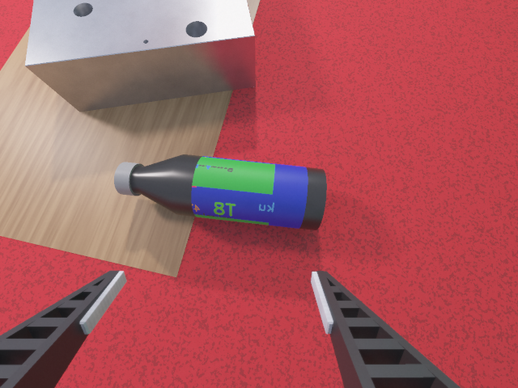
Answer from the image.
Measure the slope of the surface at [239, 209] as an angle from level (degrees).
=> roughly 50 degrees
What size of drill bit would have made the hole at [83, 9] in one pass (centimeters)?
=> roughly 2 cm
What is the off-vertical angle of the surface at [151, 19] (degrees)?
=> roughly 90 degrees
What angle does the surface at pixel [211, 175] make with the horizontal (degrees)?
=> roughly 5 degrees
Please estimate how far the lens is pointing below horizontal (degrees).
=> roughly 74 degrees
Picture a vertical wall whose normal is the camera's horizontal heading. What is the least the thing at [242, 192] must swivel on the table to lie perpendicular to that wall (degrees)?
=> roughly 85 degrees
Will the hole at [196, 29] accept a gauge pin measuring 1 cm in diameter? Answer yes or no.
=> yes
